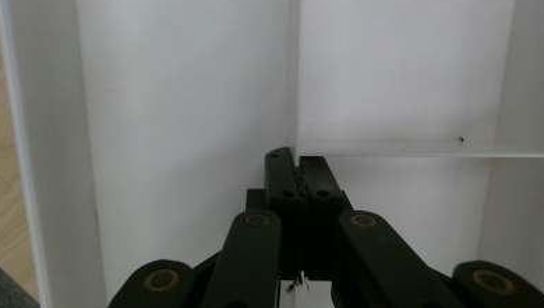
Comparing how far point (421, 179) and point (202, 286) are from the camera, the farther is point (421, 179).
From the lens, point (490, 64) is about 135 mm away.
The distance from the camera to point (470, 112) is 126 mm.
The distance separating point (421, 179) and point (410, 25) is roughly 66 mm.
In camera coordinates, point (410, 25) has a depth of 129 mm.
